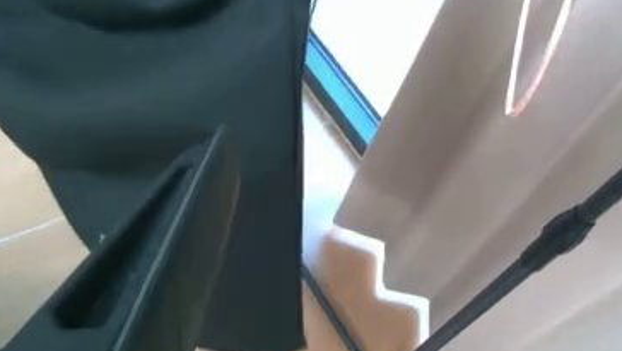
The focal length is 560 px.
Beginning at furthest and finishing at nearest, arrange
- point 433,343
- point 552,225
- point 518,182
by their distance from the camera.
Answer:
1. point 518,182
2. point 433,343
3. point 552,225

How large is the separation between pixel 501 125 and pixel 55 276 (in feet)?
3.081

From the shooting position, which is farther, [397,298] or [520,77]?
[397,298]

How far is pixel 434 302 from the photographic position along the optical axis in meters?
1.271

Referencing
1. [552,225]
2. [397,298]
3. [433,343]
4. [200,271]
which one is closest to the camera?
[200,271]

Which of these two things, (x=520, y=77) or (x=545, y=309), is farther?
(x=545, y=309)

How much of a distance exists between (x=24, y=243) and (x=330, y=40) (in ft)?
3.153

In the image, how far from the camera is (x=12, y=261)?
1.213 meters

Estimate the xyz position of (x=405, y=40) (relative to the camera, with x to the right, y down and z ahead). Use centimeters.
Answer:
(24.6, -34.9, 141.6)

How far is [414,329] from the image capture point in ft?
4.250

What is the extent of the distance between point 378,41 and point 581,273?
0.894 metres

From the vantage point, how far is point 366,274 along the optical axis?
4.429ft

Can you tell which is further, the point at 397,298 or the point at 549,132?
the point at 397,298

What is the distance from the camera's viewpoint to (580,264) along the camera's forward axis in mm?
823

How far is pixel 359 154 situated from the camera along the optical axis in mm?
1544

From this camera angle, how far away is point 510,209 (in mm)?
968

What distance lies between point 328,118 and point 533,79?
902 mm

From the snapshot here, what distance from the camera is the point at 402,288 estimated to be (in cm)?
129.6

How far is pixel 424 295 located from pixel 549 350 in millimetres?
361

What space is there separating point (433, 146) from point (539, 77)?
344 mm

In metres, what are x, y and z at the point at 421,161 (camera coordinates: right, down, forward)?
(0.221, -0.028, 1.091)

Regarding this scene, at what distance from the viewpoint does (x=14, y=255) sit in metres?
1.220

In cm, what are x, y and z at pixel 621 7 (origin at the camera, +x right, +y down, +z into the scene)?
(37.8, -20.6, 62.8)
